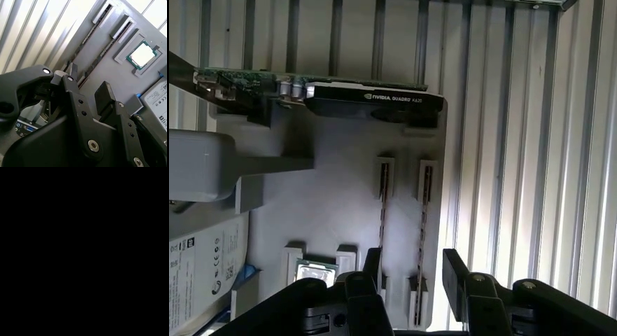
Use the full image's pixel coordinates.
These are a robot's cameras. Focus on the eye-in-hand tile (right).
Q: Estimate how far from the lens the spot at (577, 250) is. (in meters)
A: 0.260
Q: I want to know how far the ram @ (422, 217) is from the camera. (in meters)
A: 0.250
Q: Find the depth of the spot at (170, 276). (in meters)
A: 0.164
Q: Not the pixel distance, the real one: how far is the ram @ (422, 217) from the spot at (513, 235)? (in meters)
A: 0.088
Q: Which of the spot at (569, 313) and the grey holder tray @ (337, 190) is the camera farther from?
A: grey holder tray @ (337, 190)
Q: Estimate how far the grey holder tray @ (337, 190) lies from the spot at (577, 250) in the physical scene. (in meters)
A: 0.232
